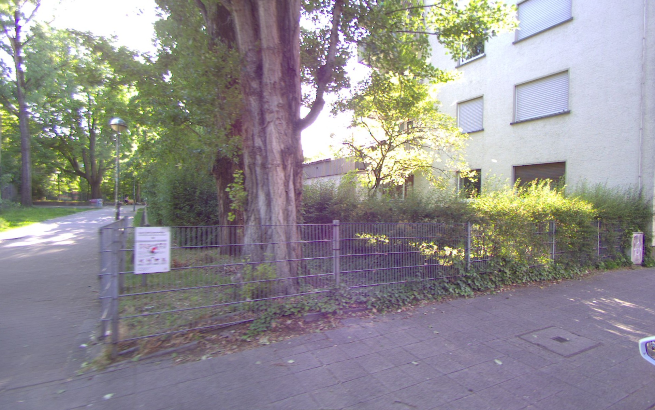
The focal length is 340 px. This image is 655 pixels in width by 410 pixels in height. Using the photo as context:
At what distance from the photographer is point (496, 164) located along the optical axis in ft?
41.0

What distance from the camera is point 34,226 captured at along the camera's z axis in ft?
46.4

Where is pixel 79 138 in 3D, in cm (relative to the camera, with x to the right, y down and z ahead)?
(-2643, -699, 3544)

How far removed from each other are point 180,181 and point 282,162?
6.85 meters

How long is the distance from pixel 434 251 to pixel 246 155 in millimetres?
3409

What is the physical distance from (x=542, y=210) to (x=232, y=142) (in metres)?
6.11

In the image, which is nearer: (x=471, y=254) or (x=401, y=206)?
(x=401, y=206)

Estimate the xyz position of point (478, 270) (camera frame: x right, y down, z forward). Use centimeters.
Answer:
(254, 104, 576)

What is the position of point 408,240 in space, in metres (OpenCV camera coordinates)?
(1.20, 0.48, 5.10)

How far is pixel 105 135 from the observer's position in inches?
1442

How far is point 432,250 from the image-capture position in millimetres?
5720

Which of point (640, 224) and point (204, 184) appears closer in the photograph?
point (640, 224)

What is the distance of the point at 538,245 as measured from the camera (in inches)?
262

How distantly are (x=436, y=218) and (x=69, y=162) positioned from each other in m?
57.0

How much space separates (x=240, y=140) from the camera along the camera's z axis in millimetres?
4941

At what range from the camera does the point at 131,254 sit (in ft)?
10.2

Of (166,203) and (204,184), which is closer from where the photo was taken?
(166,203)

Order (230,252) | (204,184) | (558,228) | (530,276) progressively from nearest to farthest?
1. (530,276)
2. (558,228)
3. (230,252)
4. (204,184)

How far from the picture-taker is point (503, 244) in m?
5.85

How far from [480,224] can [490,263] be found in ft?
2.41

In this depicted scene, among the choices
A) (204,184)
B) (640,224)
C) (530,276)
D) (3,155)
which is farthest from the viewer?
(3,155)

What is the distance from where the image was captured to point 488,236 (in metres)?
5.79

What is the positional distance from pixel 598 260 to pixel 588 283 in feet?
6.72
